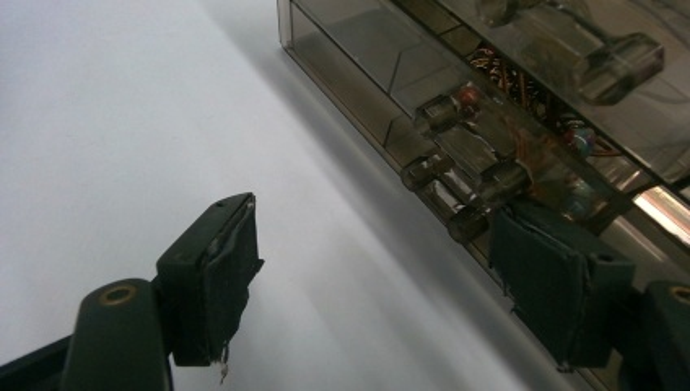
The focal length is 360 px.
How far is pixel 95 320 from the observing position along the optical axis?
0.195ft

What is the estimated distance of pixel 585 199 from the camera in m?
0.07

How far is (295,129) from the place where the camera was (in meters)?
0.16

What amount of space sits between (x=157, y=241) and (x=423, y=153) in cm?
10.2

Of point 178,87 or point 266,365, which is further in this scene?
point 178,87

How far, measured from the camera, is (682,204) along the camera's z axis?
0.06 meters

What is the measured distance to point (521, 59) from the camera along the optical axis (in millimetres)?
71

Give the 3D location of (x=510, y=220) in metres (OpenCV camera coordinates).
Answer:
(0.039, 0.006, 0.082)

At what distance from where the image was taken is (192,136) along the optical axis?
15.6 cm

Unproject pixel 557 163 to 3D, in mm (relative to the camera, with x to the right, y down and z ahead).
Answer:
(45, -7, 75)

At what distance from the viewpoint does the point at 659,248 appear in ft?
0.22

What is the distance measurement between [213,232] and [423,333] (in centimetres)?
8.4

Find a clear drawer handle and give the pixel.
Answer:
(464, 191)

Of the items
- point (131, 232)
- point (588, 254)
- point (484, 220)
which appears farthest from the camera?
point (131, 232)

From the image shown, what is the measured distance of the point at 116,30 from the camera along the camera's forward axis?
0.603ft

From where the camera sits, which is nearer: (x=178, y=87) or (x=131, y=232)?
(x=131, y=232)

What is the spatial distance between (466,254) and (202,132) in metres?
0.12

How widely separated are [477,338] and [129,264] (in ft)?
0.42
